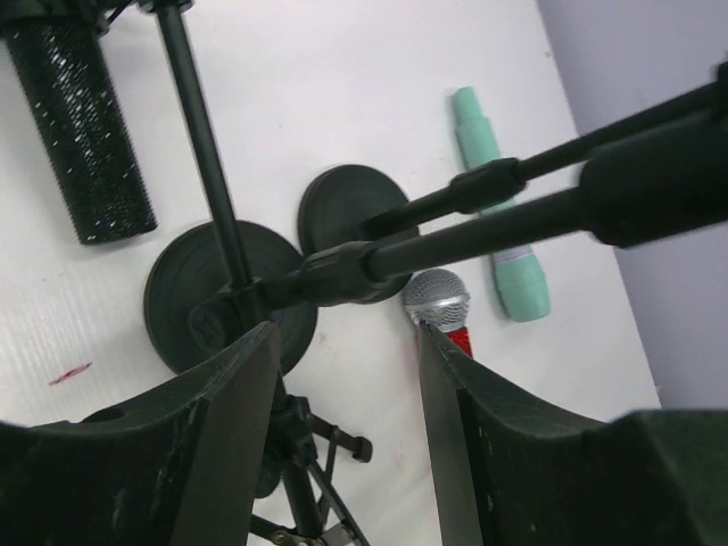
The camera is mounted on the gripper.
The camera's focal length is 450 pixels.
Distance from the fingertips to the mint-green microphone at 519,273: 308 mm.
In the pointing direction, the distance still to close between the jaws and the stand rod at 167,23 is 101 mm.
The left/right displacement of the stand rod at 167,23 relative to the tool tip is 69 mm to the left.
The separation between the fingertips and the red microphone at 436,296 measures 196 mm.
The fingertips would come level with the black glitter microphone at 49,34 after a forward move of 127 mm.
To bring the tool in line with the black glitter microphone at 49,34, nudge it left.
